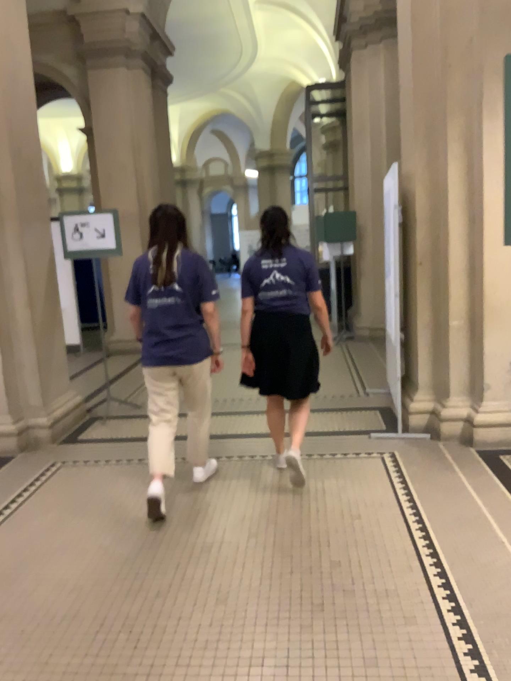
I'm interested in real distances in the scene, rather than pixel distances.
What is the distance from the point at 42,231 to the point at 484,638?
4.03m

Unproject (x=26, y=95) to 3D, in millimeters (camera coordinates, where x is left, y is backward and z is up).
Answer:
(1762, -4430, 1837)

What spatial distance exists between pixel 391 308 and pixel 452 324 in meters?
0.46

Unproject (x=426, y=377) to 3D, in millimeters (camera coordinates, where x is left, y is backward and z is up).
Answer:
(-1280, -4273, -334)

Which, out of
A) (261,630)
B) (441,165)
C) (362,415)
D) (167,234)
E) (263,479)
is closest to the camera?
(261,630)

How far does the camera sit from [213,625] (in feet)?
7.35

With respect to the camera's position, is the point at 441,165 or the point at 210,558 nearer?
the point at 210,558

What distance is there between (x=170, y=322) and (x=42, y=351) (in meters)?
2.02

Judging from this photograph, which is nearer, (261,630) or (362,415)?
(261,630)

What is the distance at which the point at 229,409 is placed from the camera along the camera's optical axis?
4980 mm

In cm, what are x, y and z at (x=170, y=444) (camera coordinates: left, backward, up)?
(47, -319, -62)

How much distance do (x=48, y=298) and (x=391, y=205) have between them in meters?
2.81

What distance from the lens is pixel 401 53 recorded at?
4062 millimetres

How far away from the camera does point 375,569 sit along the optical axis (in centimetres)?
252

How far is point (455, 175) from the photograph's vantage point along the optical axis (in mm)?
3820

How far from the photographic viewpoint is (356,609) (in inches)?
89.4

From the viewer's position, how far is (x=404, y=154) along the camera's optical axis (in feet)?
13.8

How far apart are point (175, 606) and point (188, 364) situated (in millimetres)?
1261

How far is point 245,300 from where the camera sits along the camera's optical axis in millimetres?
3465

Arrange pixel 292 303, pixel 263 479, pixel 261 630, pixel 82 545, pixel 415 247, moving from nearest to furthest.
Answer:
pixel 261 630 → pixel 82 545 → pixel 292 303 → pixel 263 479 → pixel 415 247

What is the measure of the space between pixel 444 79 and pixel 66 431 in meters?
3.81

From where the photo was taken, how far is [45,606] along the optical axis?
7.90 feet

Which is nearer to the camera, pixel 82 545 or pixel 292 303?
pixel 82 545
